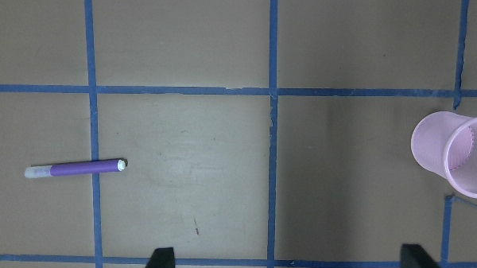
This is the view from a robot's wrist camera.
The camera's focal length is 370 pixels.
The Euclidean distance from the gripper fingertips to the purple pen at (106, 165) is 39 centimetres.
The lateral move that lines the hand up with the cup at (462, 148) is 26 centimetres right.
The range from the camera to the cup at (462, 148) is 49 centimetres.
